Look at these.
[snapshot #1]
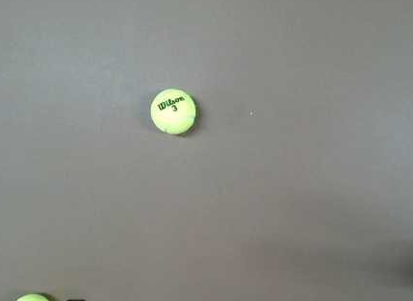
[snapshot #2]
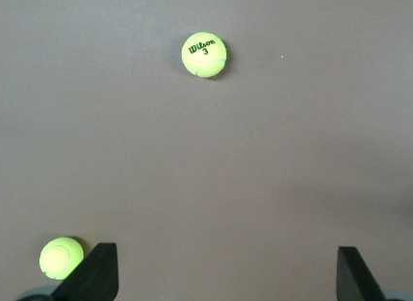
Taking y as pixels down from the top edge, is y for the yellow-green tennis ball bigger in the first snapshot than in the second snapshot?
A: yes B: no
A
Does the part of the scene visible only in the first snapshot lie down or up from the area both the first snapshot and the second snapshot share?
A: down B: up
B
